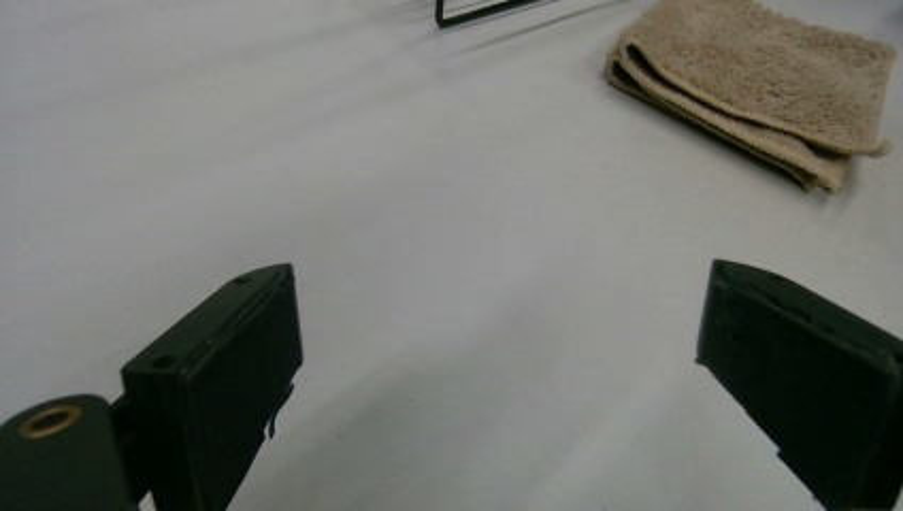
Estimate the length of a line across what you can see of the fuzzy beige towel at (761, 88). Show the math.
True span ≈ 12.5 cm
Edge pixels: (620, 42), (875, 126)
Span in pixels = √((875 − 620)² + (126 − 42)²) = 268 px
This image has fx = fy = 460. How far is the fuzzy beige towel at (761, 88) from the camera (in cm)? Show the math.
Distance = focal length × true span ÷ span in pixels = 460 × 12.5 ÷ 268 = 21.5 cm
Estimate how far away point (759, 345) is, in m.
0.077
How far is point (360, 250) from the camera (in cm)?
16.3
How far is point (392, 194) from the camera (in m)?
0.181
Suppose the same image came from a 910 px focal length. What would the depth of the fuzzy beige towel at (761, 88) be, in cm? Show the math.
Distance = focal length × true span ÷ span in pixels = 910 × 12.5 ÷ 268 = 42.4 cm
